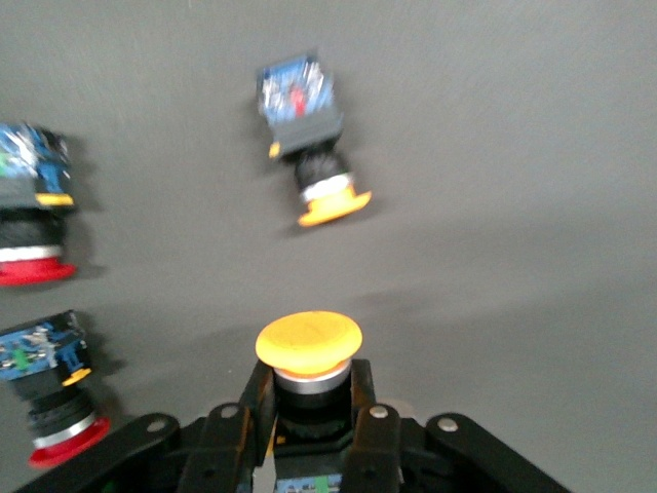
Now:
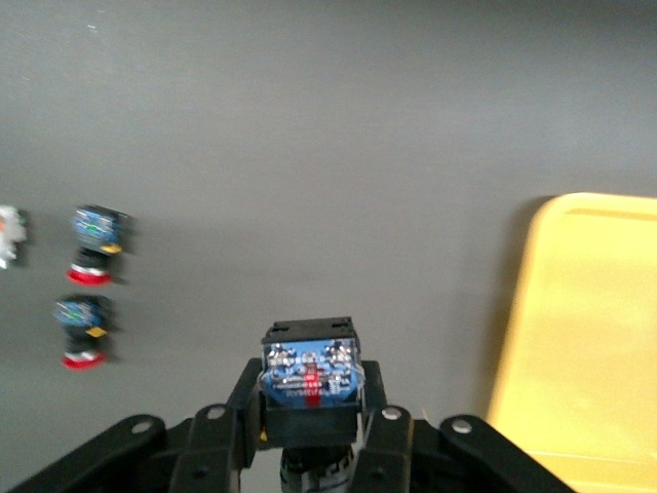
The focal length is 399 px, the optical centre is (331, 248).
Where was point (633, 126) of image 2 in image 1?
out of view
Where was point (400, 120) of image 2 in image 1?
out of view
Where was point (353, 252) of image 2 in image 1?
[506, 66]
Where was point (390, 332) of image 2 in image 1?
[606, 198]
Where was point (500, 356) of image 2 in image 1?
out of view
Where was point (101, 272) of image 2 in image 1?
[51, 254]
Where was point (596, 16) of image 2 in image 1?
out of view
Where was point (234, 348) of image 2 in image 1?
hidden
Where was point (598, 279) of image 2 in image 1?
out of view
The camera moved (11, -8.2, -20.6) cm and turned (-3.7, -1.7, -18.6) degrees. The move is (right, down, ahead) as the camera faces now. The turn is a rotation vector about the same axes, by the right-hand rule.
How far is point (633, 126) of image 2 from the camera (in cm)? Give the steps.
In image 1: out of view, so can't triangulate
Depth ~ 37.4 cm
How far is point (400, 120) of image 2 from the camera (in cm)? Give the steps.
In image 1: out of view, so can't triangulate
Depth ~ 38.2 cm
